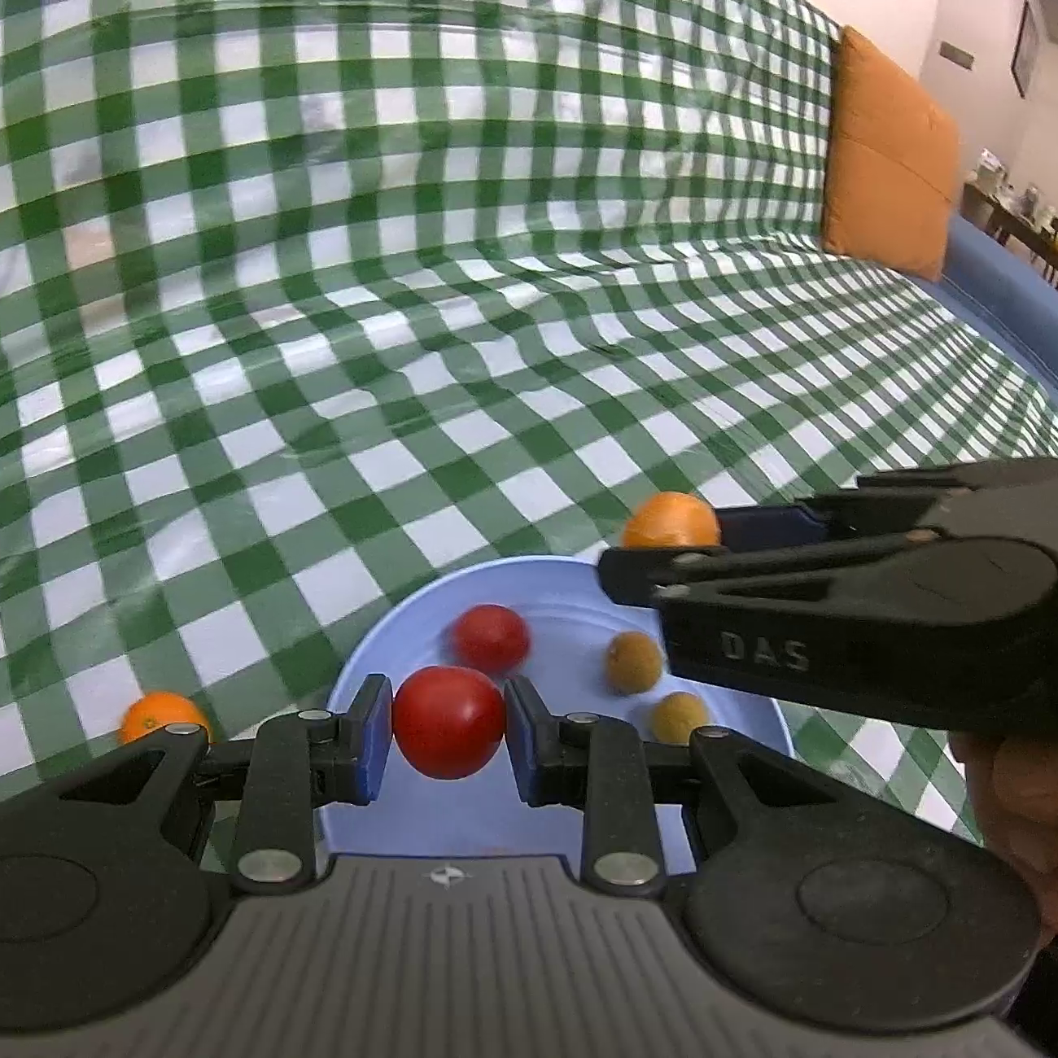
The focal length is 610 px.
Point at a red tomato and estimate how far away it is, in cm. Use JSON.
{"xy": [448, 714], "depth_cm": 14.1}
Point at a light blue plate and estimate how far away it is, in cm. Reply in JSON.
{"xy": [416, 817], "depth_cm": 22.0}
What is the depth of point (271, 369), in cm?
37.7
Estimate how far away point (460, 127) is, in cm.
42.4
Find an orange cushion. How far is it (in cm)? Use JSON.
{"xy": [895, 145], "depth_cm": 66.2}
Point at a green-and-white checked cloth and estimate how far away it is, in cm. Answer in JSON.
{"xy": [216, 325], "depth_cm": 40.3}
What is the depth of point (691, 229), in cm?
62.8
